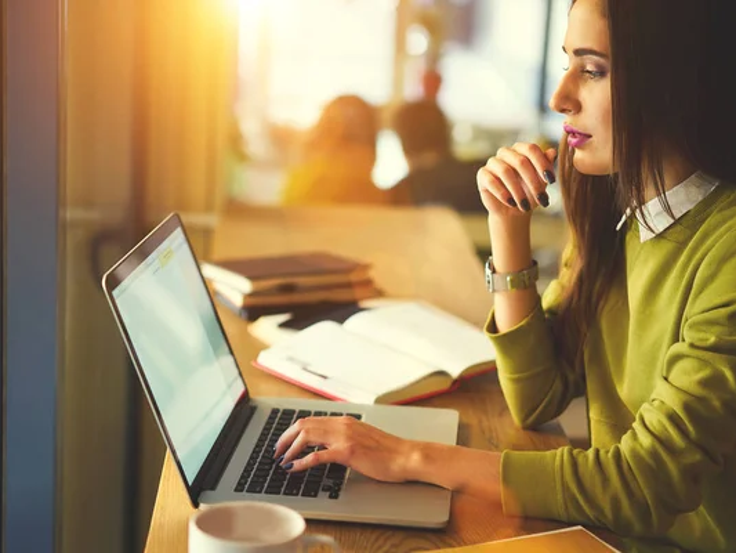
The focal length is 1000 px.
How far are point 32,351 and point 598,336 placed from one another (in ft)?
2.55

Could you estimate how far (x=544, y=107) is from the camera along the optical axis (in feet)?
16.0

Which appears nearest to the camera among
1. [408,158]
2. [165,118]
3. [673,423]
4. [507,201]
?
[673,423]

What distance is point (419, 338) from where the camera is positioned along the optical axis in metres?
1.55

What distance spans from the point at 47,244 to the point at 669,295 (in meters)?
0.83

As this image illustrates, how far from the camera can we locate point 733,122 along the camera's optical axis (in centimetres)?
108

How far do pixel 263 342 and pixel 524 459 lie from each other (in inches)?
27.9

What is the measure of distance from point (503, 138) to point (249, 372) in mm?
3697

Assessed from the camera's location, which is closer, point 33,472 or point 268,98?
point 33,472

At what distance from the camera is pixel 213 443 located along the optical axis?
3.60 ft

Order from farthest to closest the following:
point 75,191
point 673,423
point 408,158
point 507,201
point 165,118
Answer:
point 408,158 → point 165,118 → point 75,191 → point 507,201 → point 673,423

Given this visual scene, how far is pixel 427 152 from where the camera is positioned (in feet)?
15.2

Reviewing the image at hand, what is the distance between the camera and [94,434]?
182 centimetres

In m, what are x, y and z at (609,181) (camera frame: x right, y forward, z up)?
(0.32, 1.32, 0.13)

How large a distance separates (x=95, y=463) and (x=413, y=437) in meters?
0.86

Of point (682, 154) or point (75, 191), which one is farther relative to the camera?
point (75, 191)

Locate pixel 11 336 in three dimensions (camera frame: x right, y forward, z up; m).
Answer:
(-0.49, 1.36, -0.08)

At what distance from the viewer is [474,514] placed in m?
1.00

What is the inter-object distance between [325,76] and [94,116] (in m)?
3.18

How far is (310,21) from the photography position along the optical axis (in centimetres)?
471

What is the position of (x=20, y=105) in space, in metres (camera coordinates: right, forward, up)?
(-0.45, 1.31, 0.22)

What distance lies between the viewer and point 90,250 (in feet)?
5.71

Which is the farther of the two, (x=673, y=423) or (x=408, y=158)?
(x=408, y=158)
